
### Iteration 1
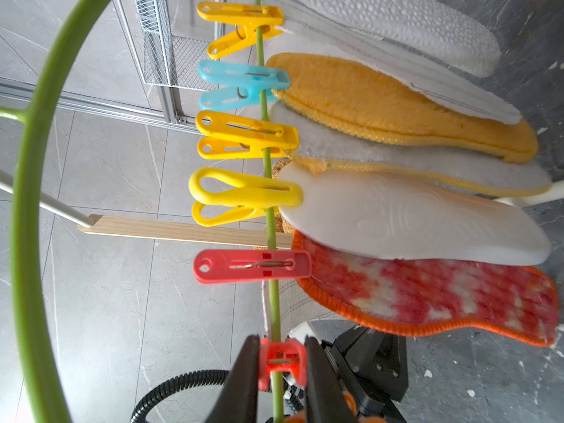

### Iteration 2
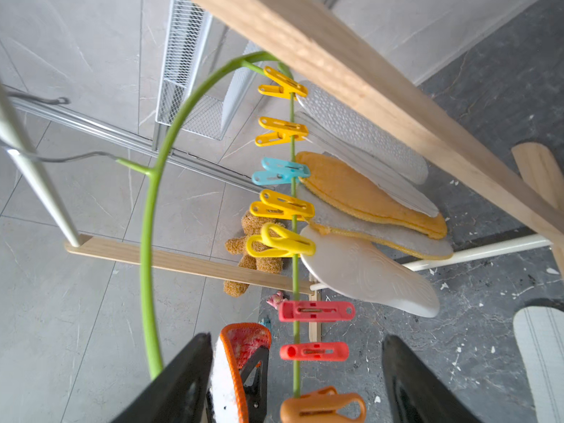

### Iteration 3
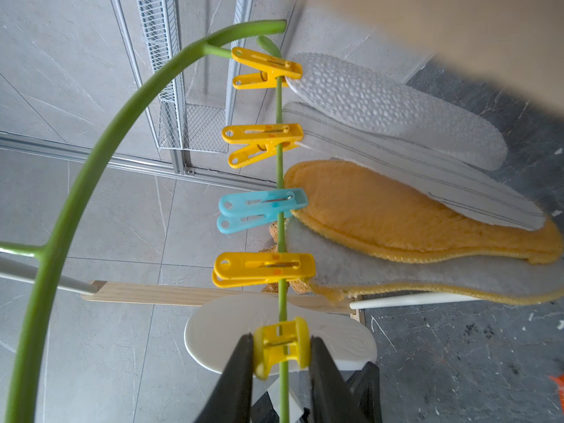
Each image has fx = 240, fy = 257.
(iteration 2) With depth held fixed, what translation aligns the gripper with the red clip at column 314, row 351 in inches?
right by 0.4 / down by 3.0
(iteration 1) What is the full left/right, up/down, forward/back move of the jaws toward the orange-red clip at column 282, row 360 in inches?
left by 0.0 / down by 0.3 / back by 0.0
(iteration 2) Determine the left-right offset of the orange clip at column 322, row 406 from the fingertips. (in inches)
right by 0.6
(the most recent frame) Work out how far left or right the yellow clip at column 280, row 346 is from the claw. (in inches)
left by 0.1
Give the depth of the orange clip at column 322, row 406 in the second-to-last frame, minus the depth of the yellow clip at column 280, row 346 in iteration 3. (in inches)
2.5
